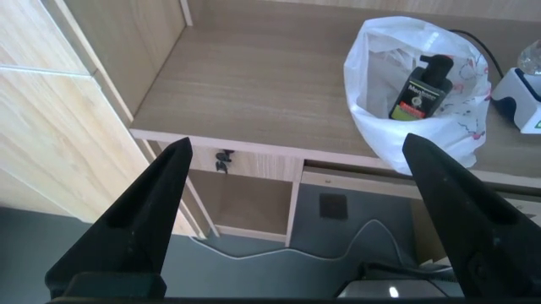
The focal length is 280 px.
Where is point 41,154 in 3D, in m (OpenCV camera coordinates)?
(-0.533, -0.011, 0.643)

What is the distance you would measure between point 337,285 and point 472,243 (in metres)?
1.034

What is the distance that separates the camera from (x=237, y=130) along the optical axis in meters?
0.494

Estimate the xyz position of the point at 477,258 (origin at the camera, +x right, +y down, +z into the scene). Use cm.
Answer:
(6.2, 3.0, 8.4)

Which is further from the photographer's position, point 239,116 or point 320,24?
point 320,24

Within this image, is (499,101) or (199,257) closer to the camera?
(499,101)

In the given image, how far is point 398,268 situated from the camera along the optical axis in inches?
39.86

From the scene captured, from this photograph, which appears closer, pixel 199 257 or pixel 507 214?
pixel 507 214

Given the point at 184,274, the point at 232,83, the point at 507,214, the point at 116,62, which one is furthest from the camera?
the point at 184,274

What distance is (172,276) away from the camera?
1.040 meters

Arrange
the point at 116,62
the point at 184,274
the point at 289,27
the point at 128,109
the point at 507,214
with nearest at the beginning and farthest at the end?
1. the point at 507,214
2. the point at 116,62
3. the point at 128,109
4. the point at 289,27
5. the point at 184,274

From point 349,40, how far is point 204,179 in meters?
0.536

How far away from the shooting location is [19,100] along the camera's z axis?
48.0cm

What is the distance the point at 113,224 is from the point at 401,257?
1.170 meters

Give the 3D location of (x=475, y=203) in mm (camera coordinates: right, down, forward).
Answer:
(66, 15, 89)

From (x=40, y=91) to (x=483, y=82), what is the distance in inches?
29.96

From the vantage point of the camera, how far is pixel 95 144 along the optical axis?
56.9 centimetres

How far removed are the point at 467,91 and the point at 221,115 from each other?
455 millimetres

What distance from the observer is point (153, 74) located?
56.0 centimetres

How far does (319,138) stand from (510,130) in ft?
1.166

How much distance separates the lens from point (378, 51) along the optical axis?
0.554m

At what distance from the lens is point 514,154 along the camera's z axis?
47.6 centimetres

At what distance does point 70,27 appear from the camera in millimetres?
358
